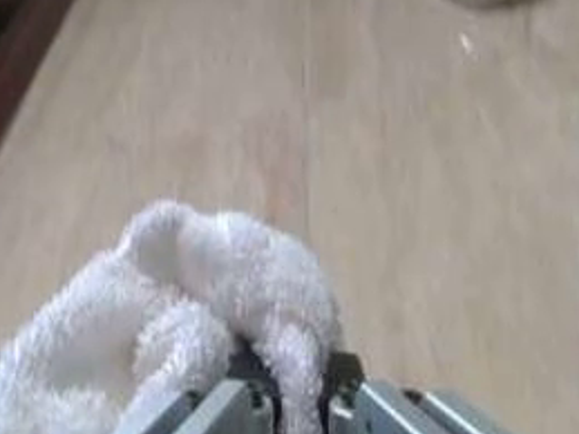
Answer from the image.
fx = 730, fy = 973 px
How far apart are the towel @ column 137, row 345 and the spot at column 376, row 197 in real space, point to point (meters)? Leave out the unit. 0.205
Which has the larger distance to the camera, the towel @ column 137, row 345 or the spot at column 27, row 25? spot at column 27, row 25
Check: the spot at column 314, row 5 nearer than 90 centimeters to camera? yes
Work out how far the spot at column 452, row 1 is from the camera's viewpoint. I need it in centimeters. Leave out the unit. 51.3
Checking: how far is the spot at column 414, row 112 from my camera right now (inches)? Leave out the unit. 16.9
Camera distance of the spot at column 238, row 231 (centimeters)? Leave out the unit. 21.0
